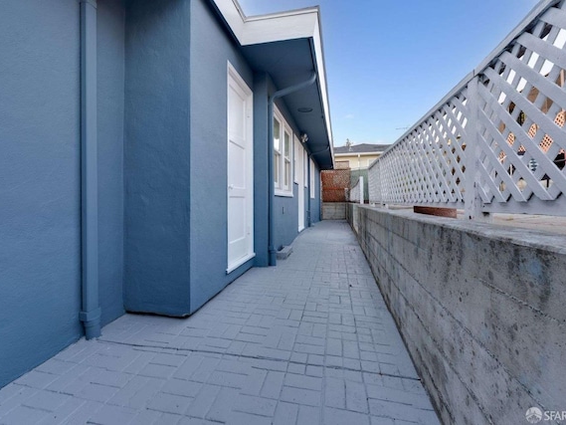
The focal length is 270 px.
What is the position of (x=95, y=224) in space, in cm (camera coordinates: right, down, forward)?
(-143, 9, 204)

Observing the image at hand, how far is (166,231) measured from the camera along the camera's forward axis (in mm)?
2388

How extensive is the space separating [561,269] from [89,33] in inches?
112

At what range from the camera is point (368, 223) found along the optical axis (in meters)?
4.57

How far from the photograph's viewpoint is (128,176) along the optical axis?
2.43m

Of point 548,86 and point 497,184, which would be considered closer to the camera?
point 548,86

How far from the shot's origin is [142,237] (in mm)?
2416

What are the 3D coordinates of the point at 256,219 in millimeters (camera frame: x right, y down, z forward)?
(-412, 104, 4126)

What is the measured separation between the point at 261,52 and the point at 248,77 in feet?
1.43

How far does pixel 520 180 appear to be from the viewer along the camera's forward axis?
154 cm

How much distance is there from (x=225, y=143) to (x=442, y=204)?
7.41ft

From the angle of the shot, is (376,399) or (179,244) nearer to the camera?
(376,399)

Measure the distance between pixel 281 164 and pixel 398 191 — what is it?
236 centimetres

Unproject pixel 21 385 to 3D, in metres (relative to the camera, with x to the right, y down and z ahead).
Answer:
(-1.49, 0.99, 1.51)

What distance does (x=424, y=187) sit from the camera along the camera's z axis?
296cm

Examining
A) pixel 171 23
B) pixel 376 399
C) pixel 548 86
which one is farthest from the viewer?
pixel 171 23

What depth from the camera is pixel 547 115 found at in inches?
47.7

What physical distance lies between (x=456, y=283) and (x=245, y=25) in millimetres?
3515

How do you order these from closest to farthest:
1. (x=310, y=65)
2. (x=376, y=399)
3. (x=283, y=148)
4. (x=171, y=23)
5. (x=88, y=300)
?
(x=376, y=399)
(x=88, y=300)
(x=171, y=23)
(x=310, y=65)
(x=283, y=148)

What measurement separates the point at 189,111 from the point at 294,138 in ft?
16.9

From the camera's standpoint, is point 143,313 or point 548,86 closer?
point 548,86

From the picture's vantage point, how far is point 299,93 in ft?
16.1

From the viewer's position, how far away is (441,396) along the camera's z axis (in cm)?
132
